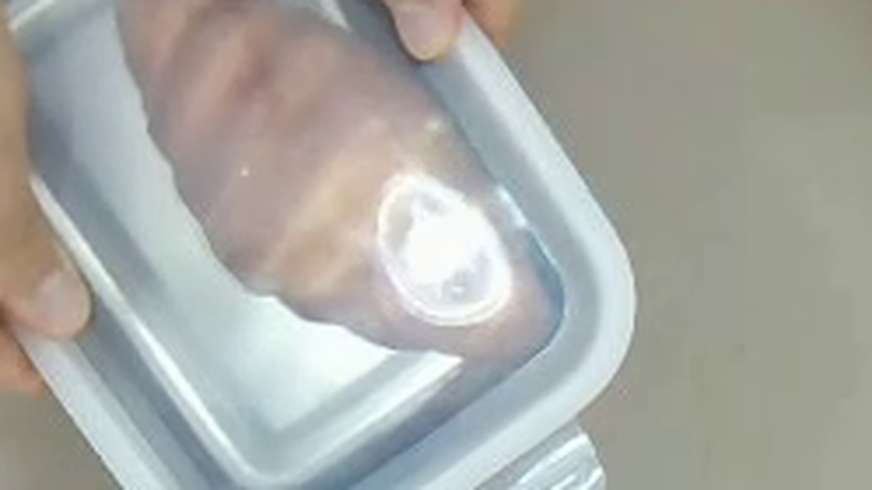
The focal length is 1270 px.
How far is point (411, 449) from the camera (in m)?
0.352
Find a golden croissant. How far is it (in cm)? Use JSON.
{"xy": [302, 173], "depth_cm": 31.1}
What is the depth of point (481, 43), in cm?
29.8
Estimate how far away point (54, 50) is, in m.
0.347
